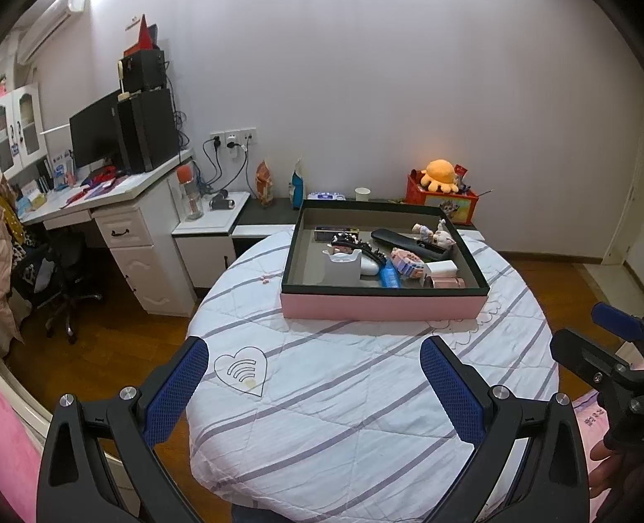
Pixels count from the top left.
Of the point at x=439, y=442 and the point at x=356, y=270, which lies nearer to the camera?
point at x=439, y=442

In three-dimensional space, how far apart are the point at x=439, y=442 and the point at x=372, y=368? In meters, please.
0.120

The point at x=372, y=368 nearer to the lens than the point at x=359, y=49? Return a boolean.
True

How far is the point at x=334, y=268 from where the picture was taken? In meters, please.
0.349

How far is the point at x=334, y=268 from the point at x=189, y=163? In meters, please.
1.198

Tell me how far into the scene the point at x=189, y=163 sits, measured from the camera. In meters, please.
1.154

